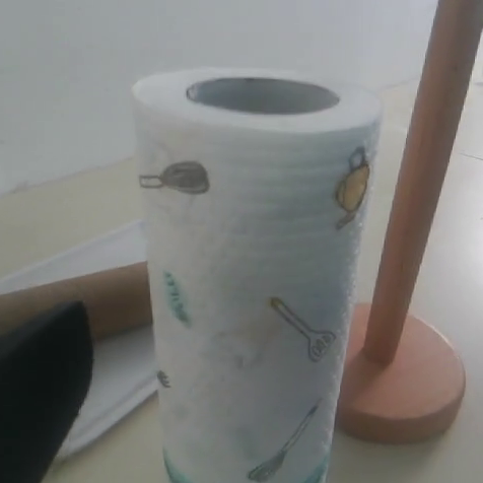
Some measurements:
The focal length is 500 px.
Which side of the fingers is the cardboard tube seen at [115, 294] on, and how far over in mm? Digits only. Positive means left.
Answer:
+135
is the roll seen at [257, 157] more right than the gripper fingers
Yes or no?
Answer:
no
fingertips to the roll seen at [257, 157], forward component along the gripper's axis only in mm? Digits only.
Answer:
32
Along the approach vector, what's the offset from the TCP to the cardboard tube seen at [115, 294] in mm? Digits only.
Answer:
230
